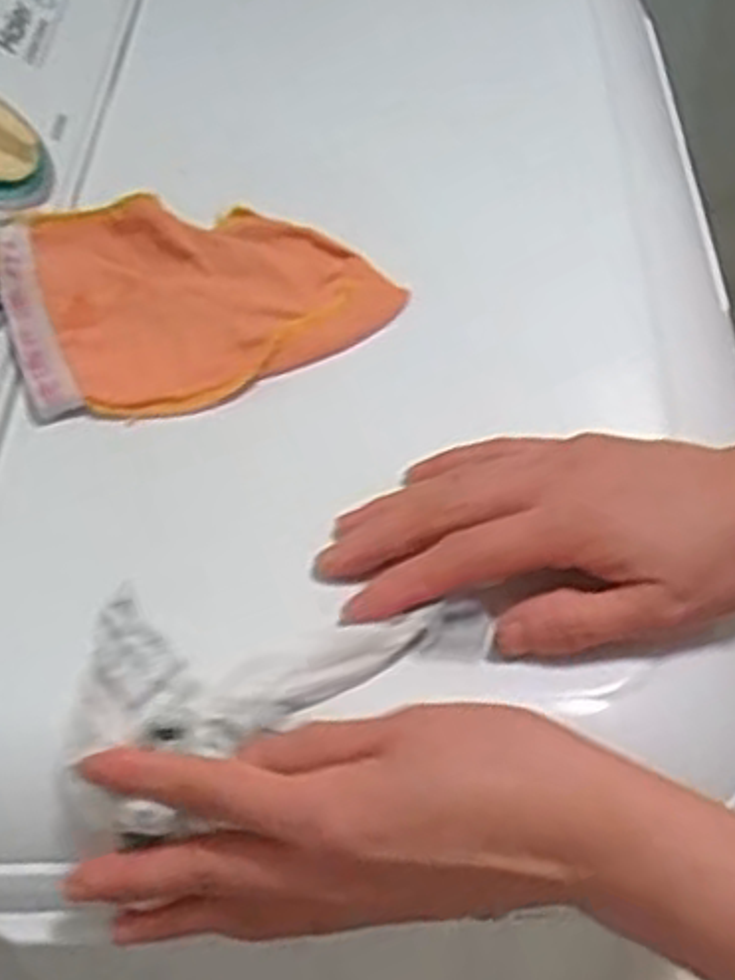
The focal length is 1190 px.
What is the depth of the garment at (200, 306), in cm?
51.4
